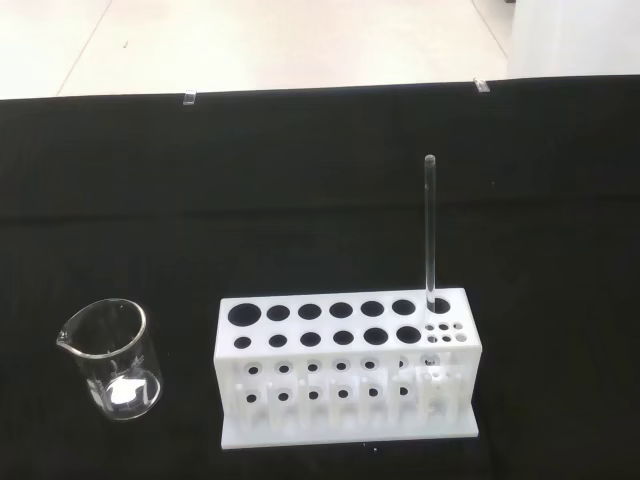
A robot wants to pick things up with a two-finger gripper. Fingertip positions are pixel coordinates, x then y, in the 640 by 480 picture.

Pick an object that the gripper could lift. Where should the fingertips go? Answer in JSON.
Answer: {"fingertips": [[58, 369], [158, 328]]}

